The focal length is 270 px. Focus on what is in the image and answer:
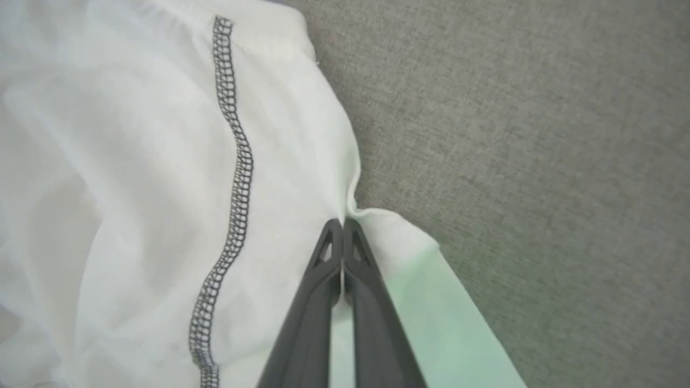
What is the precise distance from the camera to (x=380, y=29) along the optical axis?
0.121 m

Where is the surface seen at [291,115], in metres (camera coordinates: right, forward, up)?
(-0.023, 0.116, 0.034)

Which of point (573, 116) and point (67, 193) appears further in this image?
point (67, 193)

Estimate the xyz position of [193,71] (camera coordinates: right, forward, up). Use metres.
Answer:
(-0.071, 0.124, 0.058)

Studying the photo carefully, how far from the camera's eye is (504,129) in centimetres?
11.3

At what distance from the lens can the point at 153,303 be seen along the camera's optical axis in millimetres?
121

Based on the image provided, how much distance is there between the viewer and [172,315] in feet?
0.393

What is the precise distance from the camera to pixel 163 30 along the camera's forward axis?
12.6 centimetres

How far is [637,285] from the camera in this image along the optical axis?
104 millimetres

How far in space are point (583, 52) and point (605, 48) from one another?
0.011 m

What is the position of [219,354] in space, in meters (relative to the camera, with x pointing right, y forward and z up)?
(-0.055, 0.116, -0.071)

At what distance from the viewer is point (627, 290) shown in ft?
0.342

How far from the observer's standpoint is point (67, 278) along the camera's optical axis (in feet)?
0.429

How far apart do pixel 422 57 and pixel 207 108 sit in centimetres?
10.1

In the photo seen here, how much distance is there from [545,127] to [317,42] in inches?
4.23

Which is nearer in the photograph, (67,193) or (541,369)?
(541,369)

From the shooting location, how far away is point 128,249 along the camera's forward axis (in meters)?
0.122

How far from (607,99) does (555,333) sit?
10.2 cm

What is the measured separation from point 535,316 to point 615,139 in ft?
0.269

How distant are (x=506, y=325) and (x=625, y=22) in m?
0.145

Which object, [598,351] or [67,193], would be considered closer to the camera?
[598,351]
